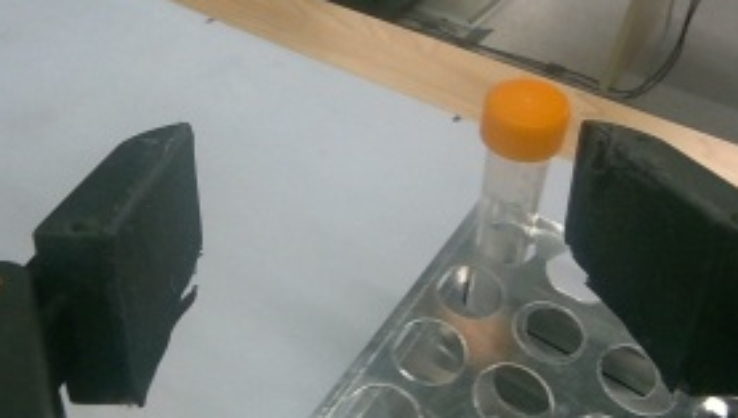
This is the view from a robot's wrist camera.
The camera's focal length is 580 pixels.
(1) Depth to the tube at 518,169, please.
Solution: roughly 14.8 cm
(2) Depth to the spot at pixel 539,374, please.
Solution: roughly 15.3 cm
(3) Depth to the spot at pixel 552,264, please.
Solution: roughly 17.6 cm
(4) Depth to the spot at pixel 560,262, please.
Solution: roughly 17.7 cm
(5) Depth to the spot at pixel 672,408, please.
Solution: roughly 14.9 cm
